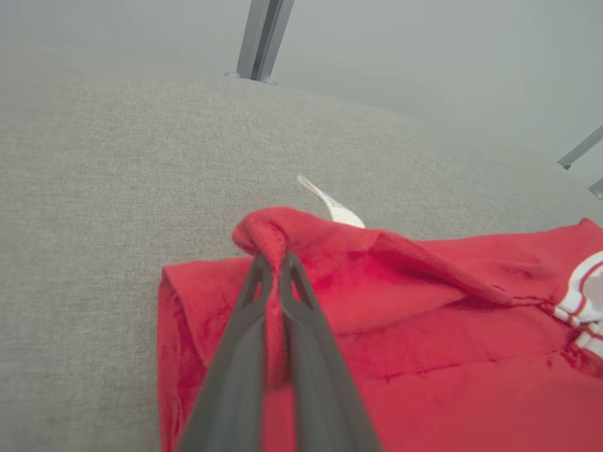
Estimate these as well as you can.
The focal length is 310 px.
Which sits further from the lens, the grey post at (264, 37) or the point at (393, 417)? grey post at (264, 37)
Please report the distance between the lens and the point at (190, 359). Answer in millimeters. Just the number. 125
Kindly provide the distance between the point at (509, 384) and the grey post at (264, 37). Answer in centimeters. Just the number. 62.0
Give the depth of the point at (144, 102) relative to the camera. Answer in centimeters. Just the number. 23.7
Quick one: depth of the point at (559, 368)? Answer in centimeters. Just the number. 20.5
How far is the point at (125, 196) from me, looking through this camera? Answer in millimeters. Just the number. 170
